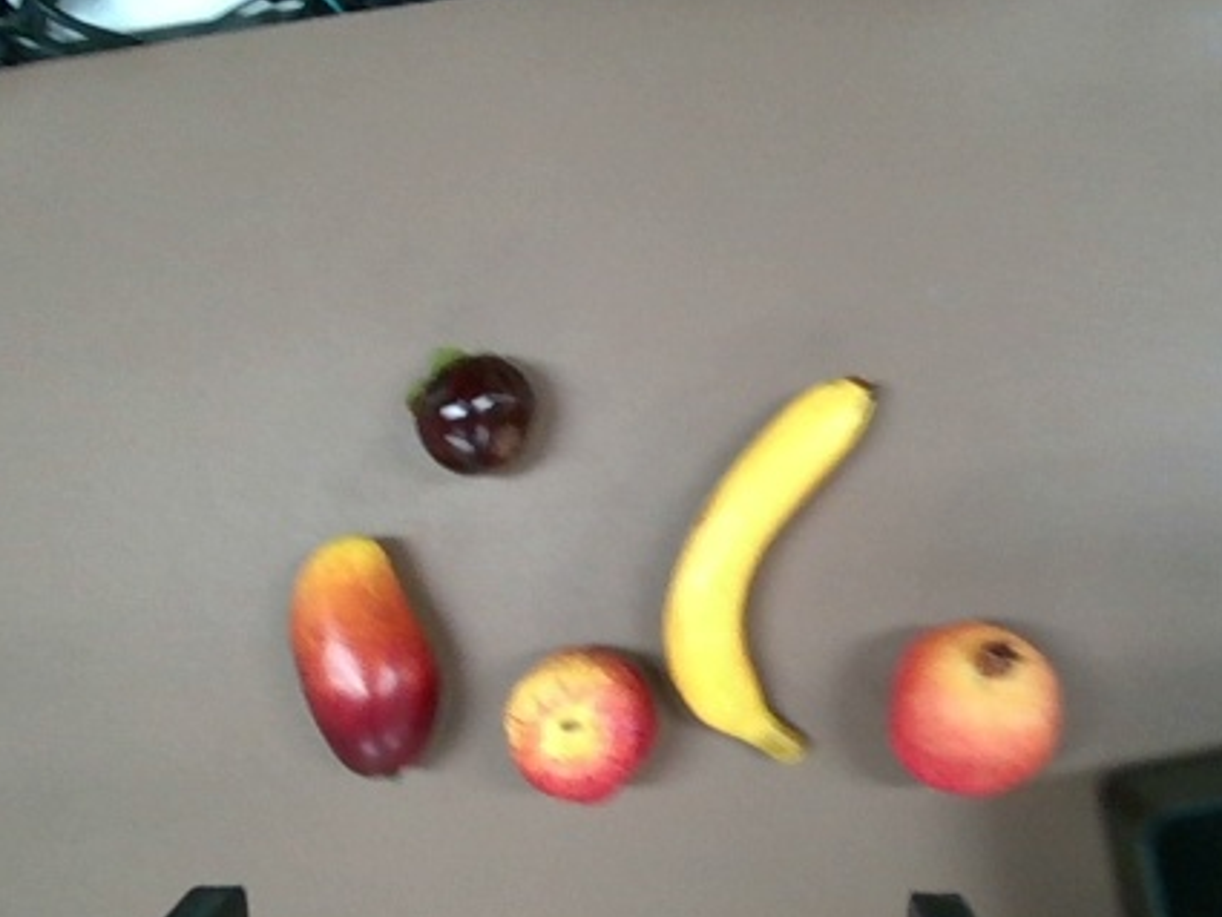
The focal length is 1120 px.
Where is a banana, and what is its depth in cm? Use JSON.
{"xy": [737, 576], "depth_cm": 53.7}
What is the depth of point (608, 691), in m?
0.521
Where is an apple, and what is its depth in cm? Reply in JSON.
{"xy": [582, 725], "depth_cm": 51.8}
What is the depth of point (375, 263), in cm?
59.4
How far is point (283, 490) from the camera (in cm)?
60.1
